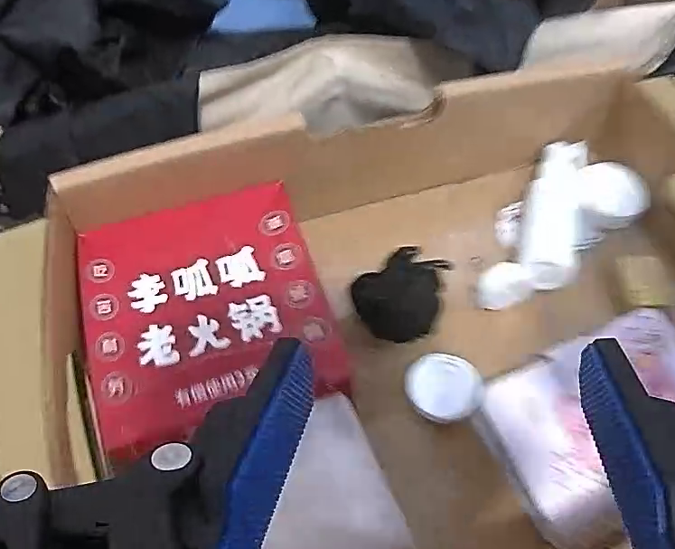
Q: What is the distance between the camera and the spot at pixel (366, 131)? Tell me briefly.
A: From where the picture was taken, the spot at pixel (366, 131) is about 0.257 metres away.
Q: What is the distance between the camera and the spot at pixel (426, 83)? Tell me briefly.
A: From where the picture was taken, the spot at pixel (426, 83) is about 0.366 metres away.
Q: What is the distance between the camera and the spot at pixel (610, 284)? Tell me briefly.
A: From where the picture was taken, the spot at pixel (610, 284) is about 0.268 metres away.
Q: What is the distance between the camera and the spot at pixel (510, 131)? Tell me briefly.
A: From where the picture was taken, the spot at pixel (510, 131) is about 0.284 metres away.
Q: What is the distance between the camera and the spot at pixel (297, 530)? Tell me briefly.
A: From where the picture was taken, the spot at pixel (297, 530) is about 0.176 metres away.
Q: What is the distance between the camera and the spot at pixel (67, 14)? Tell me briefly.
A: From where the picture was taken, the spot at pixel (67, 14) is about 0.315 metres away.
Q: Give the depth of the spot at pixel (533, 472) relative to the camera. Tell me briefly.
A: Seen from the camera, the spot at pixel (533, 472) lies at a depth of 0.200 metres.
